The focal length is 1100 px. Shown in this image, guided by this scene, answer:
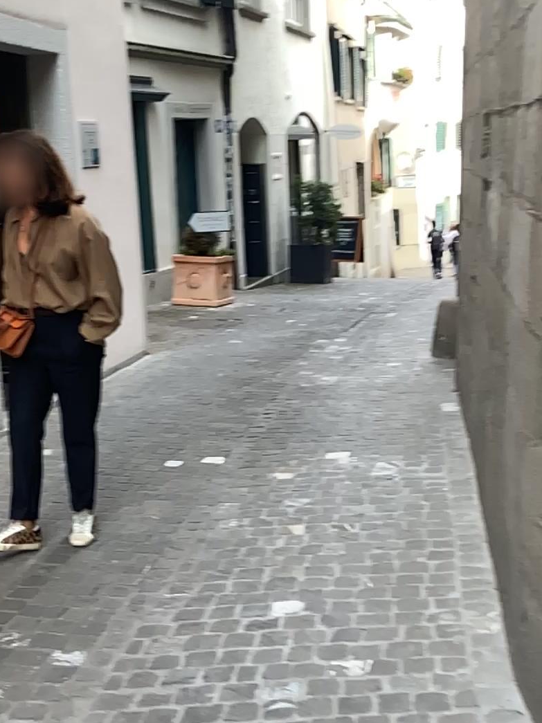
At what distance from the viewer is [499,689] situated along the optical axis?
3.00m

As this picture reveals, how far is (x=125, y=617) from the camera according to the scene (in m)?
3.70

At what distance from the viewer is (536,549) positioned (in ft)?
8.86

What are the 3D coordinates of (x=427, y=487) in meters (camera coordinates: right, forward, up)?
(0.70, 4.90, -0.56)

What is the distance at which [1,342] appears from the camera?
168 inches

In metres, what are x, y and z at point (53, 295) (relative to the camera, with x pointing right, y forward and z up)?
(-0.81, 4.18, 0.25)

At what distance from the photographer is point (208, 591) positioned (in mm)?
3873

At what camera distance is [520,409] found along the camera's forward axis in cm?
283

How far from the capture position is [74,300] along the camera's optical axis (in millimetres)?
4161

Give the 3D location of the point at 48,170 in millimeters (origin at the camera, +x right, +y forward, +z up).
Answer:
(-845, 4288, 726)

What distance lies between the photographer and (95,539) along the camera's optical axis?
175 inches

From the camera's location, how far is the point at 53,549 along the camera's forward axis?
4.28m
